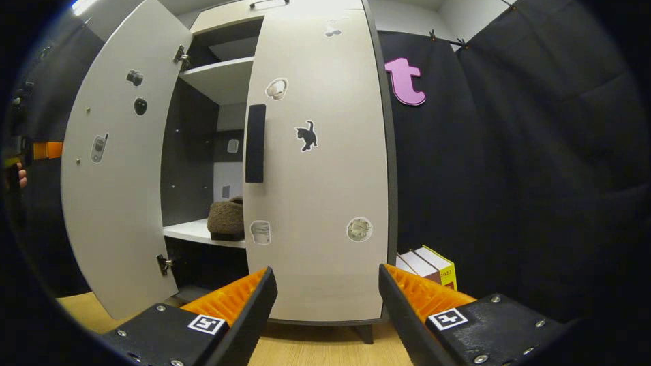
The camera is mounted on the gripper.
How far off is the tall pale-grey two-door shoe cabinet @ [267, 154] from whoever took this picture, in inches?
The camera is 14.6 inches from the tall pale-grey two-door shoe cabinet @ [267, 154].
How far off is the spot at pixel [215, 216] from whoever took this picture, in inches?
The camera is 16.0 inches from the spot at pixel [215, 216].
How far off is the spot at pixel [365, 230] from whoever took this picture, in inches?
The camera is 14.4 inches from the spot at pixel [365, 230].
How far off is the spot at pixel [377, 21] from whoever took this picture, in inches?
The camera is 50.7 inches from the spot at pixel [377, 21].
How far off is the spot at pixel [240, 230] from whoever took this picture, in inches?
The camera is 16.5 inches from the spot at pixel [240, 230].
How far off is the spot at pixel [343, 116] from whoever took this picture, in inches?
The camera is 14.4 inches from the spot at pixel [343, 116].
